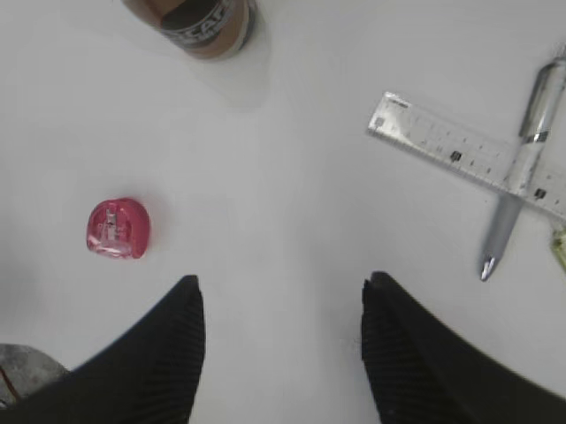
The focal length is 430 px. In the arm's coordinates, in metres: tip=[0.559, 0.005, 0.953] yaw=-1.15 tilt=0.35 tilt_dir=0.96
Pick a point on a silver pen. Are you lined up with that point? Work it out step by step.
Silver pen: at (521, 169)
Where the gripper would land: (322, 203)
Error right in the image ≈ 0.114 m
Error up in the image ≈ 0.023 m
Image right, in the arm's axes = (cos(yaw), sin(yaw)) = (cos(-1.15), sin(-1.15)) = (0.408, -0.913)
Image up, in the arm's axes = (-sin(yaw), cos(yaw)) = (0.913, 0.408)
Move = error right × image right + error up × image up = 0.114 × (0.408, -0.913) + 0.023 × (0.913, 0.408) = (0.068, -0.095) m
Goal = tip + move = (0.559, 0.005) + (0.068, -0.095) = (0.627, -0.090) m
Length of the move = √(0.068² + (-0.095)²) = 0.117 m
Lined up (within 0.02 m)? 0.117 ≥ 0.02, so no
